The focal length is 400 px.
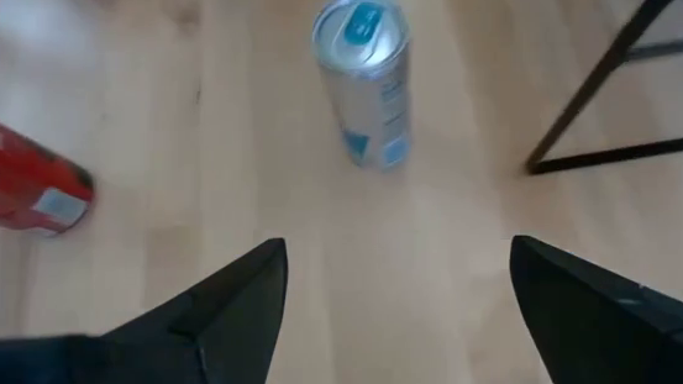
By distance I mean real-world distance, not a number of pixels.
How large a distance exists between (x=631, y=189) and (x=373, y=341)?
22.4cm

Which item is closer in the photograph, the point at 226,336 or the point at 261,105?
the point at 226,336

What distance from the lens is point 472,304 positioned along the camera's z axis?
11.03 inches

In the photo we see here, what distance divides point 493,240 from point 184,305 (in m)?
0.264

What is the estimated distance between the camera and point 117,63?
395mm

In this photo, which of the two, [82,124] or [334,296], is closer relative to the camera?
[334,296]

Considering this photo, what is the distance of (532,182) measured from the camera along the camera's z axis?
0.303 meters

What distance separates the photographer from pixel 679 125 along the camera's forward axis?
30.3 centimetres

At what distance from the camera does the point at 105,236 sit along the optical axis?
334 millimetres

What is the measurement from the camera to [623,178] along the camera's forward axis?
0.969 ft

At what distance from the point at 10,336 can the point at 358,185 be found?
0.289 metres

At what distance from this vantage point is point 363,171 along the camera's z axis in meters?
0.324

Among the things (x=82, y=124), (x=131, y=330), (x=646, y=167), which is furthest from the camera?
(x=82, y=124)

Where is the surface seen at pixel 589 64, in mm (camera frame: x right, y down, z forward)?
(212, -108, 331)

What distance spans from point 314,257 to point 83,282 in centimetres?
18.4

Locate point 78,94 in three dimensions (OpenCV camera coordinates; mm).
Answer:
(-246, -91, 387)

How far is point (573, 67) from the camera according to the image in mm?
332
